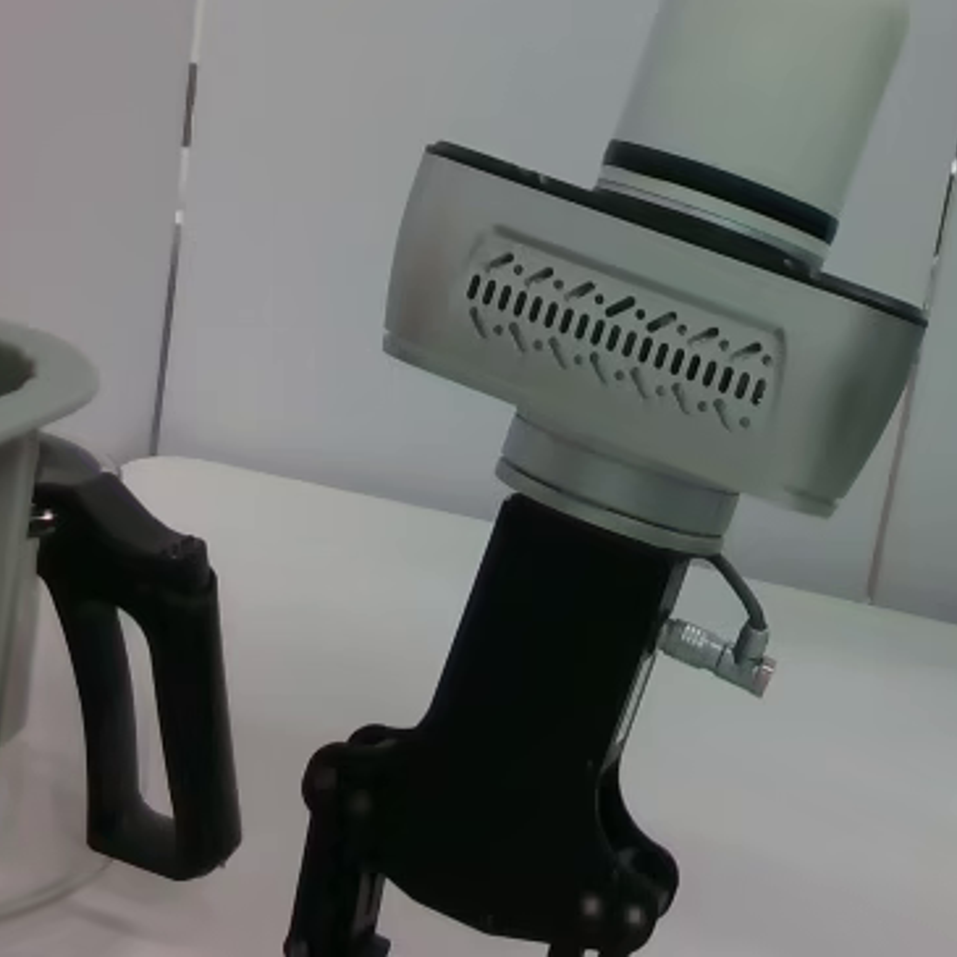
| the black handle or the white arm segment at x=782, y=19 nearer camera | the white arm segment |
| length of the black handle | 0.111 m |
